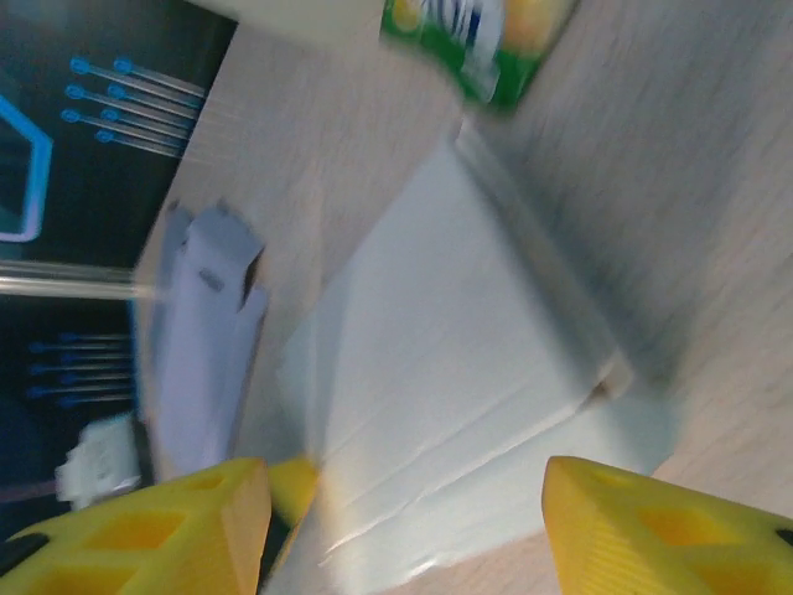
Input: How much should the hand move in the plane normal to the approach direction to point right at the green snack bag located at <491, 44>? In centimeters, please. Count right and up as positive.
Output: (3.9, 8.1)
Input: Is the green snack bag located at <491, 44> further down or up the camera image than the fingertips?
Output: Up.
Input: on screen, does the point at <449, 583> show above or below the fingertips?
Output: Below.
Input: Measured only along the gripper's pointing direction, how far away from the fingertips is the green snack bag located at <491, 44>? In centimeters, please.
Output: 17.7
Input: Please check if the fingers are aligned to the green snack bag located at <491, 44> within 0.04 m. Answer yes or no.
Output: No.
